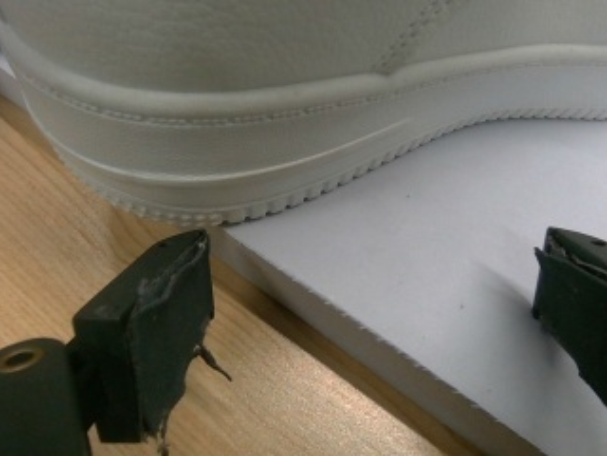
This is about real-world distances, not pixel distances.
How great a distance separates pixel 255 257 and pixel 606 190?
11.1 cm

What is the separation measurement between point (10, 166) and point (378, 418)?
13.7cm

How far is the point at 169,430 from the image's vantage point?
9.9 cm

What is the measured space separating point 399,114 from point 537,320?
2.41 inches

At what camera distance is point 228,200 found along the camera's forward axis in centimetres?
9.7

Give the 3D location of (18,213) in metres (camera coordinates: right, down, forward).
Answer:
(-0.086, -0.004, 0.131)

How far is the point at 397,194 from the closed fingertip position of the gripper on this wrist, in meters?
0.02

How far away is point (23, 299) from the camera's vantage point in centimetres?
11.6

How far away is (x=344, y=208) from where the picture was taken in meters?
0.11

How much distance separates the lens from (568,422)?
84 mm

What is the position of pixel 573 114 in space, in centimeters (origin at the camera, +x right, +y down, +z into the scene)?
(9.4, -3.9, 13.5)

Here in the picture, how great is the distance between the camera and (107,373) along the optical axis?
63 millimetres

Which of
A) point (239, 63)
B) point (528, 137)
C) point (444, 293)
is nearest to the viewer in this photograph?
point (239, 63)

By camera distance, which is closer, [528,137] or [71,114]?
[71,114]

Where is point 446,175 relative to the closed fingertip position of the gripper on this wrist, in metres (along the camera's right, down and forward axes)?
(0.025, -0.022, 0.011)

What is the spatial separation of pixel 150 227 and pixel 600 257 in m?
0.12

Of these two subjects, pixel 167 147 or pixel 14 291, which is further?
pixel 14 291

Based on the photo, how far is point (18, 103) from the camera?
0.15m

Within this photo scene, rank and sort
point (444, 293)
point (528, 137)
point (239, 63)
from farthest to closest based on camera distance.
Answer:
point (528, 137) → point (444, 293) → point (239, 63)

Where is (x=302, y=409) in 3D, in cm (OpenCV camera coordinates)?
(0.0, 4.5, 10.2)

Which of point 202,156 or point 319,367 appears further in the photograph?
point 319,367

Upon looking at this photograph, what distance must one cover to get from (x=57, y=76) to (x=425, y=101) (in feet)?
0.26

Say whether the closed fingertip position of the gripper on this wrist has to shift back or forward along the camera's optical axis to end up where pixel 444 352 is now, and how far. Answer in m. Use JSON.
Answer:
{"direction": "back", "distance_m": 0.020}

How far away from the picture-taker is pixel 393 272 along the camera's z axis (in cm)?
10.2

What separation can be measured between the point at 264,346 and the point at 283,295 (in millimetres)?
14

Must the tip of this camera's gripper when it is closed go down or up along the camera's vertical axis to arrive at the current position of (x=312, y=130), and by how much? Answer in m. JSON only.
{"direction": "up", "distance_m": 0.028}

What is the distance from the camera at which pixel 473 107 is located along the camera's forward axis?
0.12 meters
